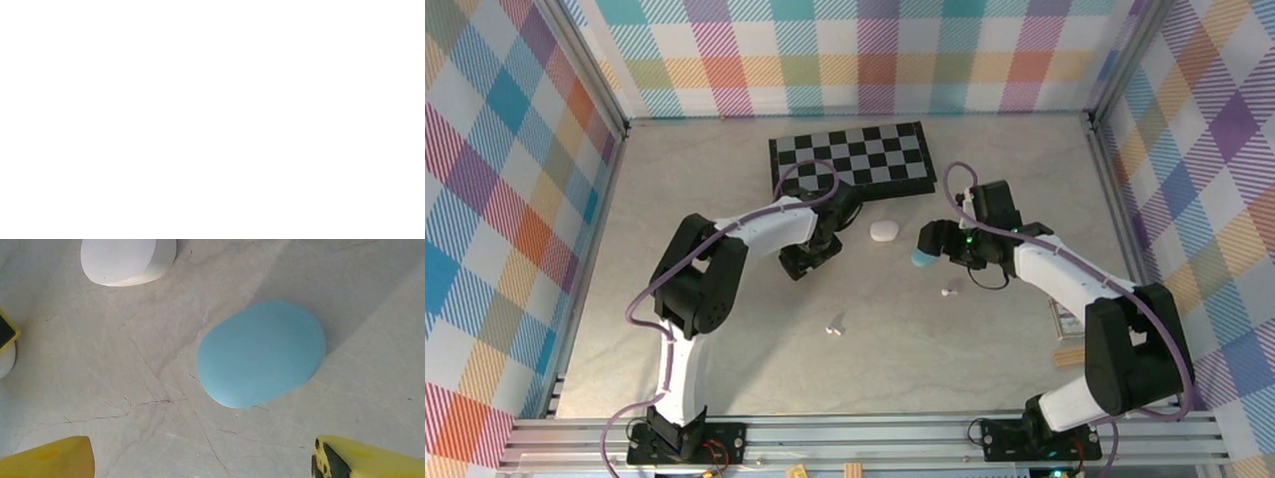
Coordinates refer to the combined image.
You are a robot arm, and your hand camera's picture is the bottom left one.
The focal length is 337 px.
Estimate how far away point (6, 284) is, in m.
0.293
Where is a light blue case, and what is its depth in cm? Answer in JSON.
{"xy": [262, 353], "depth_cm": 14.3}
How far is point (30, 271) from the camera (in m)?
0.273
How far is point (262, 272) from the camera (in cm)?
16.9
